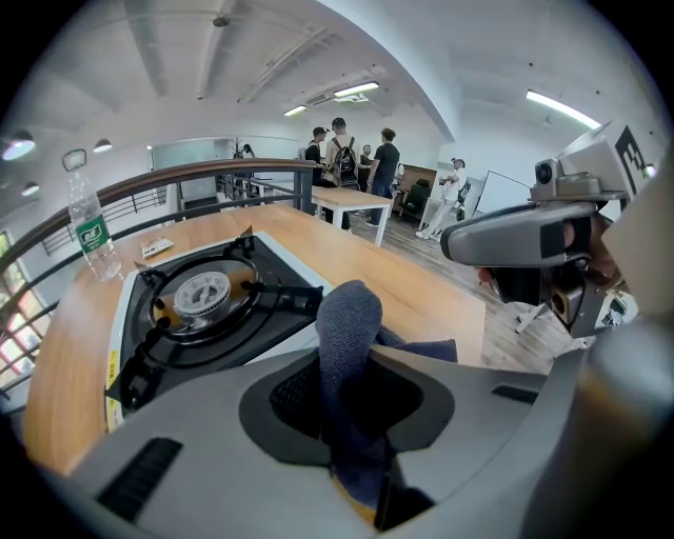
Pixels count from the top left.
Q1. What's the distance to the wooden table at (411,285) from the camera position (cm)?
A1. I'd say 33.8 centimeters.

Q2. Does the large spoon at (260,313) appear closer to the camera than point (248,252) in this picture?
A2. I can't tell, because I don't see any large spoon.

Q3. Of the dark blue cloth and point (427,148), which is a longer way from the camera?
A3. It would be point (427,148).

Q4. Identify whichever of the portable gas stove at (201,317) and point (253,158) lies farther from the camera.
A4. That would be point (253,158).

